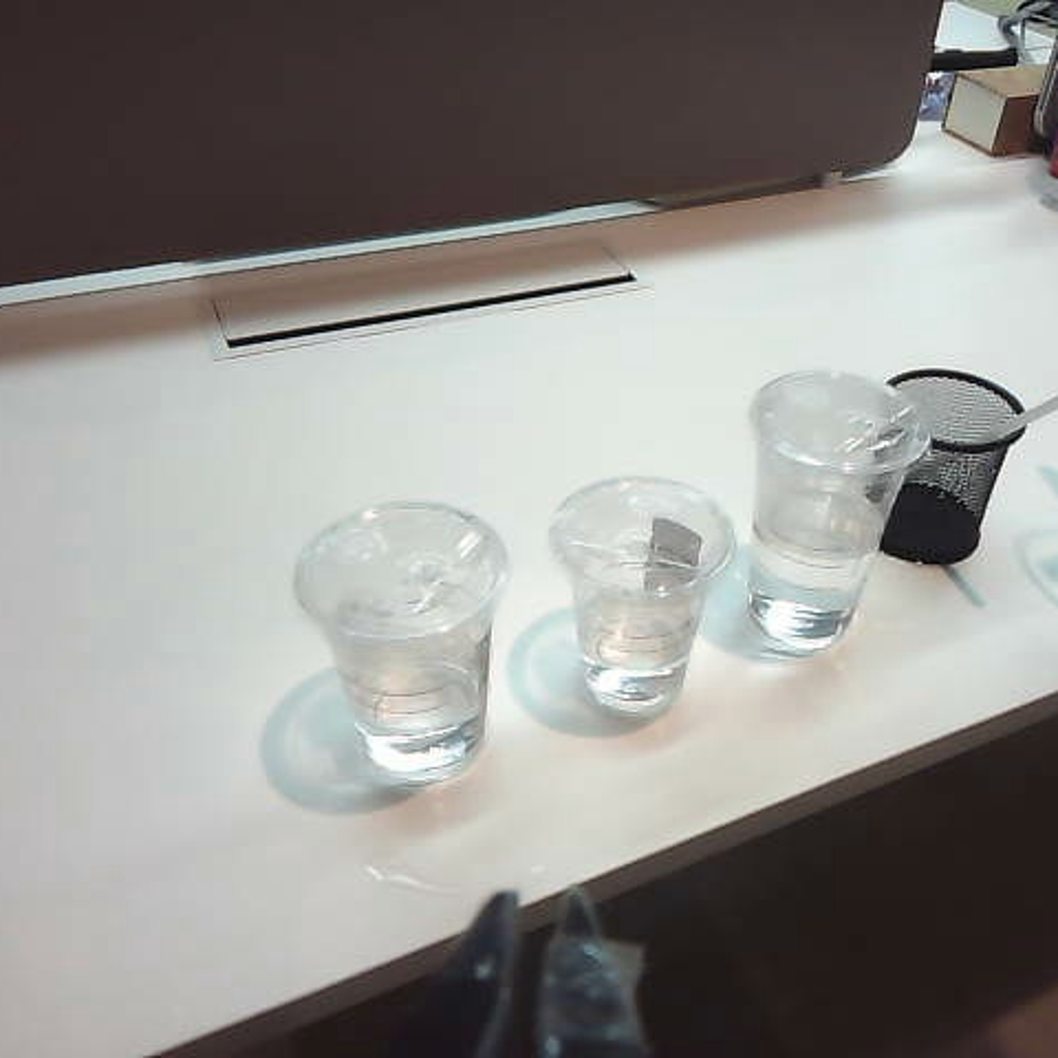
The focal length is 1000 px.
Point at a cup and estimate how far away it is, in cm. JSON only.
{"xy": [402, 583], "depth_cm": 45.6}
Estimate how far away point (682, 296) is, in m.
0.953
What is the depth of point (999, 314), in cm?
95.6
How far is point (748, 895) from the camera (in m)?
1.285
